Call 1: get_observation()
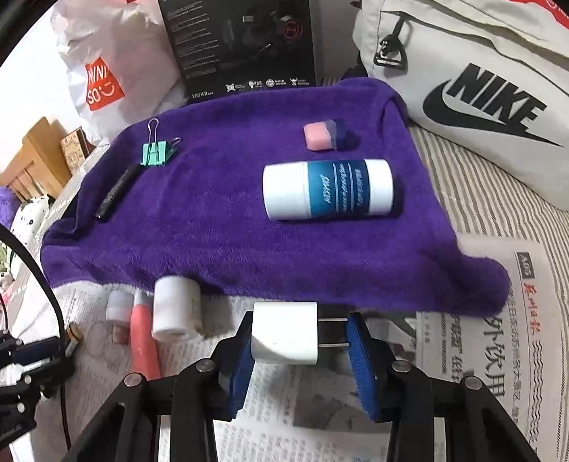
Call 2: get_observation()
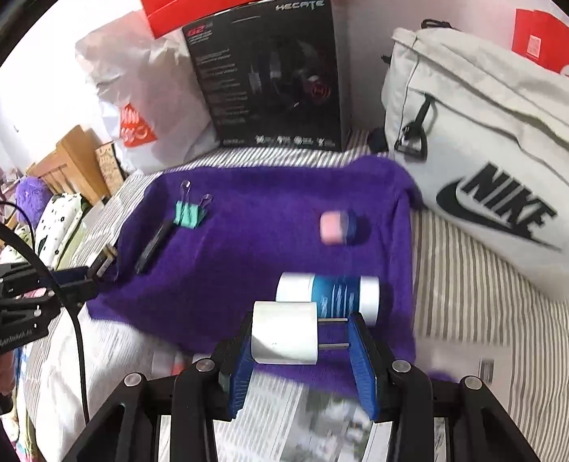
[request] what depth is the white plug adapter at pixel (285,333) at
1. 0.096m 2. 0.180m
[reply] 1
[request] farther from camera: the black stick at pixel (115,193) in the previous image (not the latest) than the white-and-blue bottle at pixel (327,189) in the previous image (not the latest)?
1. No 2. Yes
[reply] 2
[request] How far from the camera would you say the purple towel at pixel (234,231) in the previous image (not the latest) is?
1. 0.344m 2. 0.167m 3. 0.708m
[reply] 2
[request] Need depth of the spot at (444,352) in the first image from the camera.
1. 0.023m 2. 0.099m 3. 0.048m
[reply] 2
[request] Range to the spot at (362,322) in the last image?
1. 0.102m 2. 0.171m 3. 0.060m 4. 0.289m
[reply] 1
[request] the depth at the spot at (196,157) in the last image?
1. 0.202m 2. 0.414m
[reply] 2
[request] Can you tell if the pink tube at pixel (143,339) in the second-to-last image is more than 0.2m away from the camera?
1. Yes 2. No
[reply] 2
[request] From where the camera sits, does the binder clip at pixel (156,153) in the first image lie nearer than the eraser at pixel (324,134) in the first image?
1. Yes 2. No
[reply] 2
